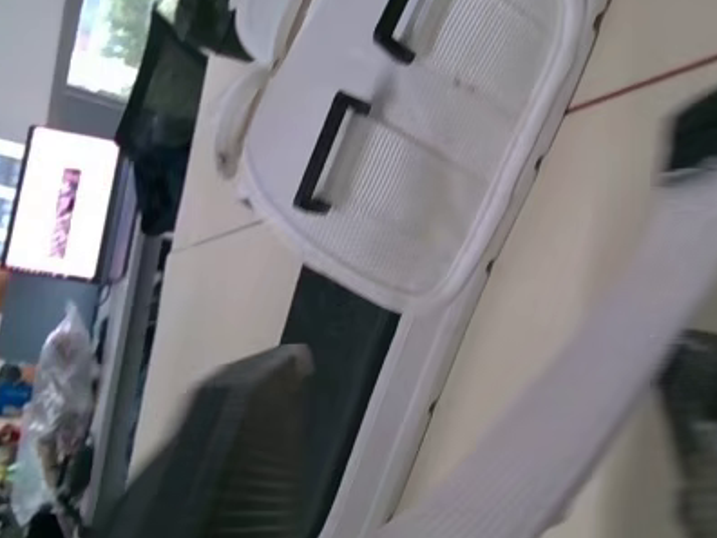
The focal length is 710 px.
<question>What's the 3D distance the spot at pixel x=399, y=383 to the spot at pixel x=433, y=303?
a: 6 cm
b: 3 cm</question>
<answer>b</answer>
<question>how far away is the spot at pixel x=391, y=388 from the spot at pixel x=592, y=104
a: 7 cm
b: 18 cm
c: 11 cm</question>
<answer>c</answer>
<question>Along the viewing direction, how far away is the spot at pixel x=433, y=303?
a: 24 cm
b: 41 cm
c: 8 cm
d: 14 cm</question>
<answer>a</answer>
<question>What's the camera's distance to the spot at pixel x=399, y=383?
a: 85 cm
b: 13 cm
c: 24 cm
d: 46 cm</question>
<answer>c</answer>
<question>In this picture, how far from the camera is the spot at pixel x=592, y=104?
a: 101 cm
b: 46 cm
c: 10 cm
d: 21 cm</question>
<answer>d</answer>
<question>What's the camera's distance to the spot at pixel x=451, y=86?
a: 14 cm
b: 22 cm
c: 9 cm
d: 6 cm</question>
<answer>b</answer>
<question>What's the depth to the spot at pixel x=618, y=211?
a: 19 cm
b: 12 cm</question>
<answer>a</answer>
